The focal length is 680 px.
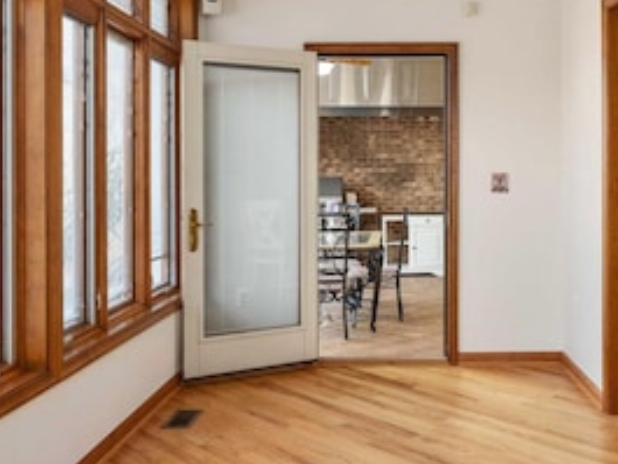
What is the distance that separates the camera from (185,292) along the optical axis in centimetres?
416

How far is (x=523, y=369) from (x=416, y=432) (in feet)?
4.23

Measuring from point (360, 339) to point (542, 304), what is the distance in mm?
1487

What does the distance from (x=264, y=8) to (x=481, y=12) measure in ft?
4.59

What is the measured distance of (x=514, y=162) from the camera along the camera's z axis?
4242 mm

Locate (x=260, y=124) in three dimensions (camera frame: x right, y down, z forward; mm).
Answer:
(-290, -682, 4328)

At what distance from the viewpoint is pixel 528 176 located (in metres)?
4.24

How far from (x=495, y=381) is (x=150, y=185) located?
7.47 ft

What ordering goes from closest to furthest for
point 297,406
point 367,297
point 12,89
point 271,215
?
point 12,89, point 297,406, point 271,215, point 367,297

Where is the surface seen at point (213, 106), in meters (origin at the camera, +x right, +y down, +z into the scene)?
(-0.57, -0.78, 4.25)

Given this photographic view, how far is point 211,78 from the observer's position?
422cm

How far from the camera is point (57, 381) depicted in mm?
2681

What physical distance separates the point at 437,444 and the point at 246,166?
82.9 inches

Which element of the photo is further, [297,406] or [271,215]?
[271,215]

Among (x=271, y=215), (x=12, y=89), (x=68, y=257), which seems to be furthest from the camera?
(x=271, y=215)

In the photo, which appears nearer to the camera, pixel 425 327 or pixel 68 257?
pixel 68 257

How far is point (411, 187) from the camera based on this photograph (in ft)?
27.7

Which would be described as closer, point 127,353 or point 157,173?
point 127,353

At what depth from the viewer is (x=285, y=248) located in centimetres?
442

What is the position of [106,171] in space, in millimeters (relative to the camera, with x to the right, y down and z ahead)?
(-896, -283, 3220)

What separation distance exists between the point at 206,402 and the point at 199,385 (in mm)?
317

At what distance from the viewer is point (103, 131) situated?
10.4 ft

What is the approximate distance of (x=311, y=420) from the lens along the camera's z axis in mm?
3465
